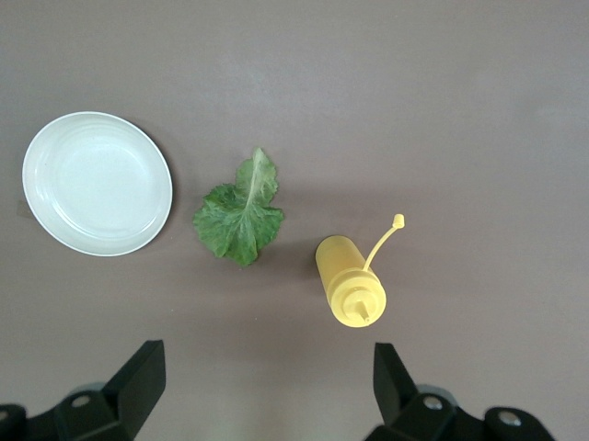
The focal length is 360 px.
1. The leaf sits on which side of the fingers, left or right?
Left, that's it.
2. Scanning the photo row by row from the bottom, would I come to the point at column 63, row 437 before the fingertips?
Yep.
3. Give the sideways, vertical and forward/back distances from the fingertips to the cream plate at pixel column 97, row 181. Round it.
The move is 27 cm left, 8 cm up and 35 cm forward.
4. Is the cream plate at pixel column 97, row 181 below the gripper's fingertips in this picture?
Nope.
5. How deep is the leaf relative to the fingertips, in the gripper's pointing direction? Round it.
I'd say 35 cm.
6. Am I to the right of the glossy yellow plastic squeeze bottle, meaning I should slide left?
Nope
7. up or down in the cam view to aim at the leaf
Up, in the camera frame.
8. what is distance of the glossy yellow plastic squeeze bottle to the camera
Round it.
Around 38 cm.
